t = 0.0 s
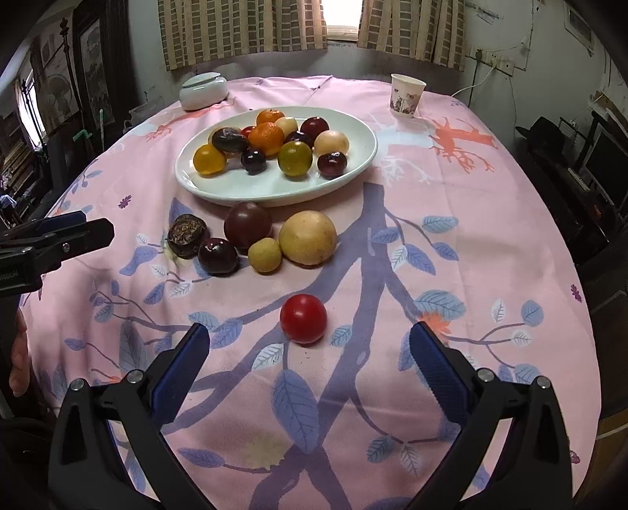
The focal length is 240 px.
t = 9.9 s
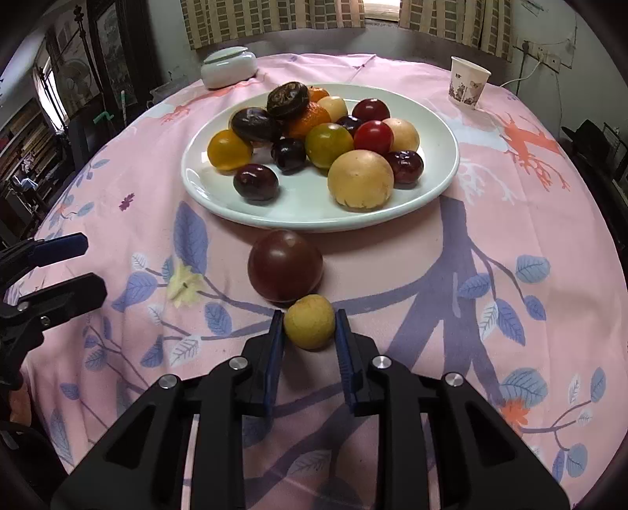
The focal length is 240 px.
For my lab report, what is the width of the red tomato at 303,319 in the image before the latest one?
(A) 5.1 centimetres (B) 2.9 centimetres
(B) 2.9 centimetres
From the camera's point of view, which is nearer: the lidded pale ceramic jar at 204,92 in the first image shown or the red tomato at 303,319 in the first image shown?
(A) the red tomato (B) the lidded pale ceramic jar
(A) the red tomato
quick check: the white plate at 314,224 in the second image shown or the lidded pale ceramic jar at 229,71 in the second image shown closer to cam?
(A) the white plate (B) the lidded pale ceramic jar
(A) the white plate
